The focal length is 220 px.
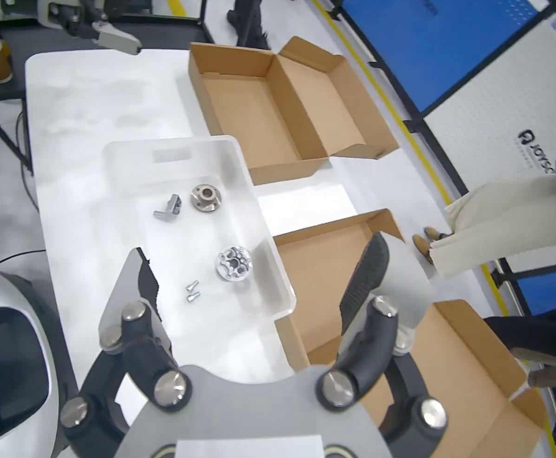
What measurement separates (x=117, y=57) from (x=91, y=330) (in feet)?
1.75

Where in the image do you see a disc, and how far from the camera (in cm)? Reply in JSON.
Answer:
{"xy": [232, 263], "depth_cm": 39.4}

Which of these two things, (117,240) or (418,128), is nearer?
(117,240)

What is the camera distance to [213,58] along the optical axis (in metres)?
0.48

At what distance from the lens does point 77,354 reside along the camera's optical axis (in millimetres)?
268

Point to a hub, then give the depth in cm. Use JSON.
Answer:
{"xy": [204, 196], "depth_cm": 40.4}

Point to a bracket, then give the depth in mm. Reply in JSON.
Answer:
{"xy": [174, 204], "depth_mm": 369}

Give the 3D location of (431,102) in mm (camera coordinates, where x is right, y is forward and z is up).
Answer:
(1308, 1856, 1063)

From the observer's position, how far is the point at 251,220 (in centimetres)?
37.7

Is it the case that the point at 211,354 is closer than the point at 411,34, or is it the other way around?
the point at 211,354

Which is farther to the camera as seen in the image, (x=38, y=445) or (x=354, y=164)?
(x=354, y=164)

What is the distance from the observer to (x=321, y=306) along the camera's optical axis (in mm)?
434

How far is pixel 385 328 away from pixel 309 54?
71.2 cm

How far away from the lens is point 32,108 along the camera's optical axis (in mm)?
329

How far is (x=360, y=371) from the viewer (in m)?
0.06

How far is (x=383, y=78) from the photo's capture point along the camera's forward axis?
6.946ft

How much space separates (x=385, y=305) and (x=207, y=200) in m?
0.37

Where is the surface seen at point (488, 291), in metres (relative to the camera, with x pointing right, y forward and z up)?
(1.607, 1.698, -0.482)

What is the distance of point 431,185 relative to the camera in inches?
73.32

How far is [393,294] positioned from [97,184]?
43.7 centimetres
